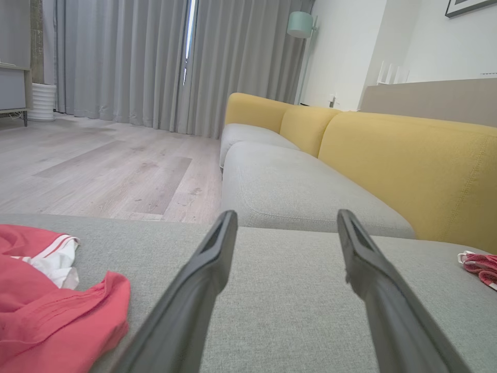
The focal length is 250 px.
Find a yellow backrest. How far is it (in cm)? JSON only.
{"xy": [449, 171], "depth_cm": 75.9}
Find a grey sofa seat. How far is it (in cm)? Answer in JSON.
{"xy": [286, 192], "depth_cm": 74.2}
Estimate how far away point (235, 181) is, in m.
0.884
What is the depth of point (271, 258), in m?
0.361
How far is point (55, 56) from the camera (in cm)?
274.6
